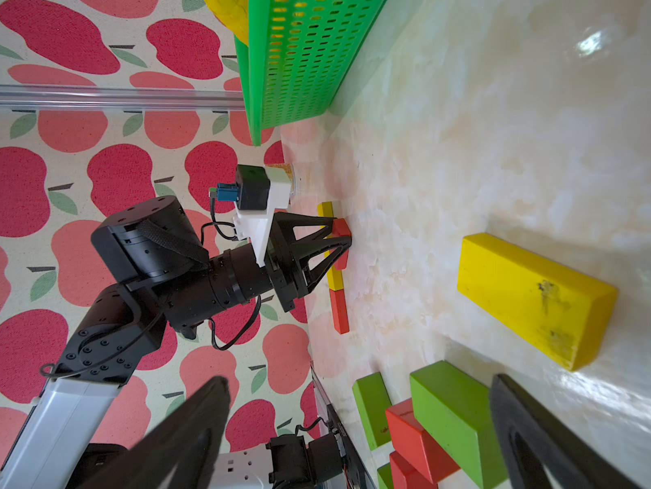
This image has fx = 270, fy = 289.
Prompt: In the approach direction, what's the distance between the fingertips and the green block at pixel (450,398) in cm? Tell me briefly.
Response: Around 3.9 cm to go.

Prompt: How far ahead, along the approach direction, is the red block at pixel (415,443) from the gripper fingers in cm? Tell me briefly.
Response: Roughly 4.8 cm ahead of the tips.

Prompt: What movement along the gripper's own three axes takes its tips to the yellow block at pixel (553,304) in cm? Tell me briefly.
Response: Estimate: 7.4 cm right, 2.0 cm up and 2.0 cm forward.

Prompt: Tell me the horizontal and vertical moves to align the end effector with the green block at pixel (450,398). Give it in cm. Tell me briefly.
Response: I'd say 5.3 cm right and 5.9 cm down.

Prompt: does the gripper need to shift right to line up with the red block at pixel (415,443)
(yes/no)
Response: yes

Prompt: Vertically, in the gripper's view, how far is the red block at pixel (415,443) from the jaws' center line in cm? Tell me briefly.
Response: Move 11.8 cm down.

